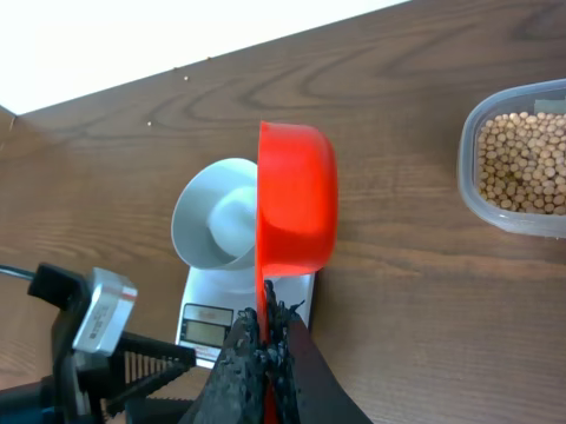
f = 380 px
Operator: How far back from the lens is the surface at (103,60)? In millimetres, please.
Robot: 674
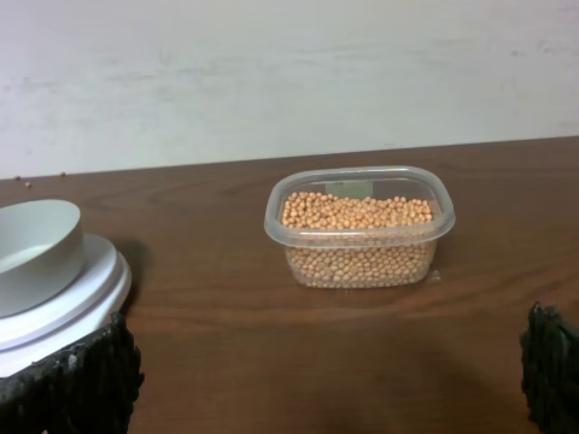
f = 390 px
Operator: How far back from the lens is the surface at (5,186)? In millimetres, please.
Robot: 659
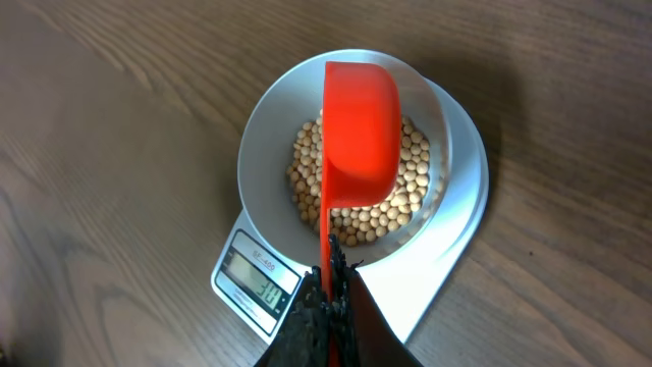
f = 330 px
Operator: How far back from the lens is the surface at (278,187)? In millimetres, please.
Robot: 215
